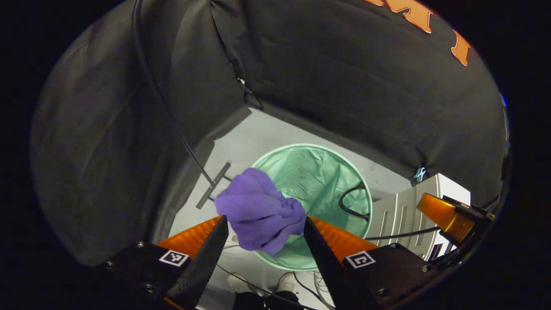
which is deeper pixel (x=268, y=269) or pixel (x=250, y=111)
Pixel (x=250, y=111).
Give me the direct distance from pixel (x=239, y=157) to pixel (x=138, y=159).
599 millimetres.
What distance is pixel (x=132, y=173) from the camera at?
467 millimetres.
